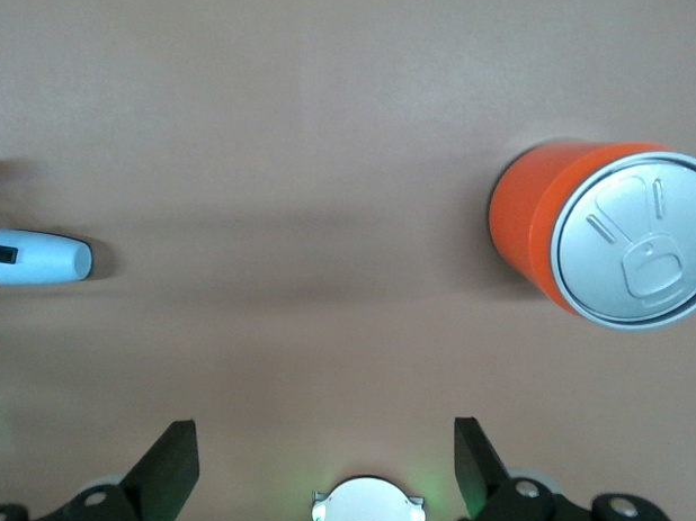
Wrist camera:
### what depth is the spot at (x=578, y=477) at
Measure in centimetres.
Approximately 68.3 cm

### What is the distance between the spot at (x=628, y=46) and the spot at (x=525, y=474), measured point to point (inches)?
Approximately 24.4 in

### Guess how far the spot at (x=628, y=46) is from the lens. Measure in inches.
Approximately 20.5 in

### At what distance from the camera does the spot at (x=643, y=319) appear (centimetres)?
Approximately 40.4 cm

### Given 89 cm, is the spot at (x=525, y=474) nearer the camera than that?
Yes

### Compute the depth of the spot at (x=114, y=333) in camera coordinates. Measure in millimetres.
Approximately 688 mm

